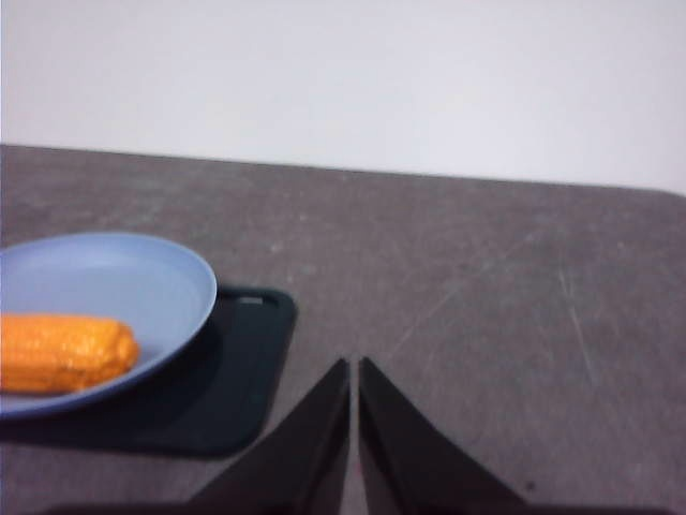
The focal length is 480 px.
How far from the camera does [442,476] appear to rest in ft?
0.232

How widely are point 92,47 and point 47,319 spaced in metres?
0.554

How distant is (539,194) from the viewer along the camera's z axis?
2.271ft

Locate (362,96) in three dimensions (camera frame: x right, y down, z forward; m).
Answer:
(0.016, -0.232, 0.701)

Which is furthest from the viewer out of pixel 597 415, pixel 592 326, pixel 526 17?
pixel 526 17

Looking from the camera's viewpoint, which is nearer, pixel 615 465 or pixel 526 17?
pixel 615 465

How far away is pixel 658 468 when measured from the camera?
27.8 cm

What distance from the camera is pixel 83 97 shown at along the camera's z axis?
71.6 cm

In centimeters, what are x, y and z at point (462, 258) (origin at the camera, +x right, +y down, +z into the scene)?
(11.5, 0.2, 49.9)

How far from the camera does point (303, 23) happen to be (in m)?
0.662

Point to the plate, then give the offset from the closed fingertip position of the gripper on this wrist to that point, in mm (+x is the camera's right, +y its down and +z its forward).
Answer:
(140,279), offset (-174, -10, 276)

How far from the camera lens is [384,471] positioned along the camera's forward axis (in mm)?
80

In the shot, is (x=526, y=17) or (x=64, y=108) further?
(x=64, y=108)

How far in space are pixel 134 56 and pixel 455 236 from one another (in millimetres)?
519

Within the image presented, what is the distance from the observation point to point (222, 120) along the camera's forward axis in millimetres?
725

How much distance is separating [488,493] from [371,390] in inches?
1.45

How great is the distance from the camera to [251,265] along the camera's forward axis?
1.501 feet

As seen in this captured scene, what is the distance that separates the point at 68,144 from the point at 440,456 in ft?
2.738
